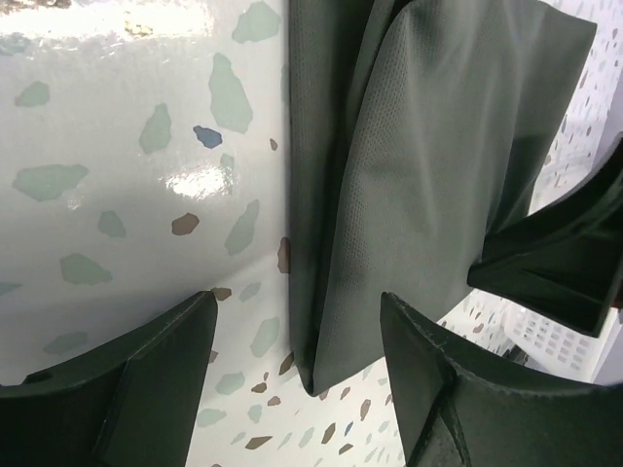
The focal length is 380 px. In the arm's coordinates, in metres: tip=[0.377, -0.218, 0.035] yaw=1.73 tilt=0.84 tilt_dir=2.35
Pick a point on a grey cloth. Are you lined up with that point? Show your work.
Grey cloth: pixel (424, 125)
Where the gripper would land, going straight down: (257, 274)
Gap right in the image ~ 0.083 m
Gap up in the image ~ 0.060 m
Image right, in the arm's axes = (cos(yaw), sin(yaw)) = (cos(1.73), sin(1.73)) = (-0.159, 0.987)
Image up, in the arm's axes = (-sin(yaw), cos(yaw)) = (-0.987, -0.159)
Move = gap right * image right + gap up * image up = 0.083 * (-0.159, 0.987) + 0.060 * (-0.987, -0.159) = (-0.072, 0.072) m
New position = tip + move = (0.377, -0.218) + (-0.072, 0.072) = (0.305, -0.146) m
Distance to move = sqrt((-0.072)**2 + 0.072**2) = 0.102 m
Lined up (within 0.02 m)? 0.102 >= 0.02, so no
